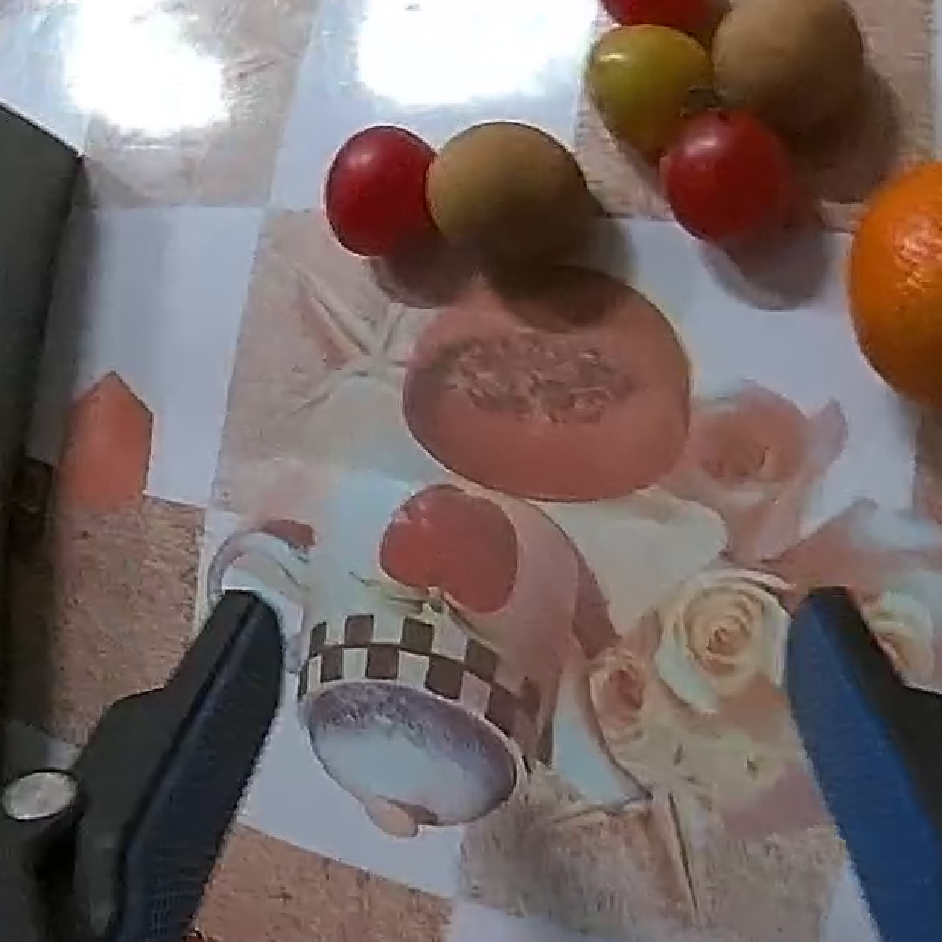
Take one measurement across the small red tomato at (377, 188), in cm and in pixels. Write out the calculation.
True size ≈ 2.3 cm
Endpoints: (377, 127), (379, 254)
Size in pixels = √((379 - 377)² + (254 - 127)²) = 127 px
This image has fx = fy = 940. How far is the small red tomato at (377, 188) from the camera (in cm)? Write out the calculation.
Distance from the camera = focal length · true size / size in pixels = 940 · 2.3 / 127 = 17.0 cm
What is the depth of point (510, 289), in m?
0.171
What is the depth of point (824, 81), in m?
0.141
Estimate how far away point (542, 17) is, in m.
0.179
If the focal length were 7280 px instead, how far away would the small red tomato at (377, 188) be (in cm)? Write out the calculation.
Distance from the camera = focal length · true size / size in pixels = 7280 · 2.3 / 127 = 131.8 cm
